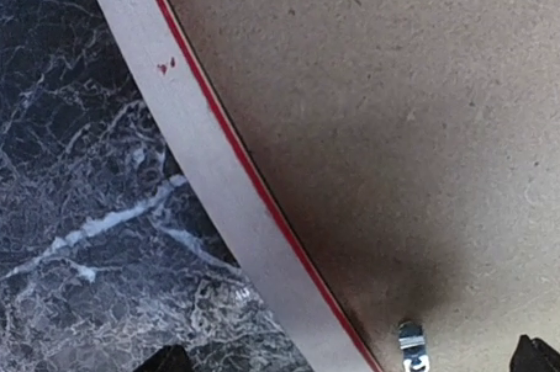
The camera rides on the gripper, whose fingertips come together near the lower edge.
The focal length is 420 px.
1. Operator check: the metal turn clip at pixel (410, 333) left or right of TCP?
Right
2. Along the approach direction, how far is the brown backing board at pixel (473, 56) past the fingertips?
4.7 centimeters
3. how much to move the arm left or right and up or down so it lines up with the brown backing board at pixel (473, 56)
Right by 3.2 centimeters, then up by 6.5 centimeters
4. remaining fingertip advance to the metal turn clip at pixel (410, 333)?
2.5 centimeters
